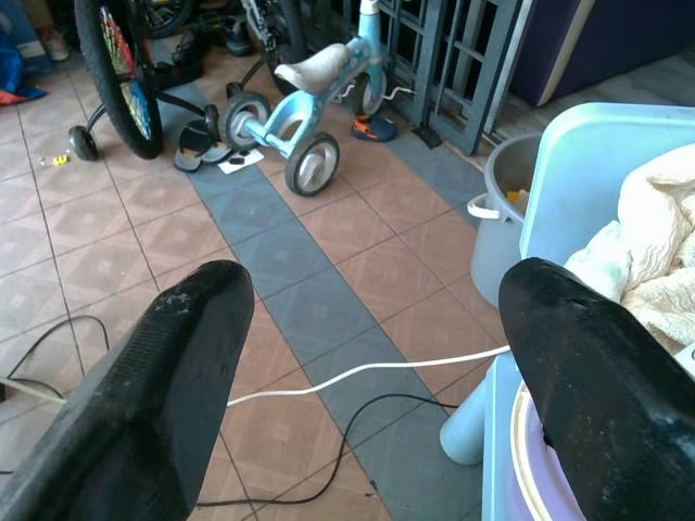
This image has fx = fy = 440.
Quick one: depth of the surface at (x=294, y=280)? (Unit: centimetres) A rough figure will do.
105 centimetres
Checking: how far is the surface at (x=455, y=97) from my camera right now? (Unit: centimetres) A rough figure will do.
127 centimetres
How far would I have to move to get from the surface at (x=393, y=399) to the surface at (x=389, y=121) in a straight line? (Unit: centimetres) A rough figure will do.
87 centimetres
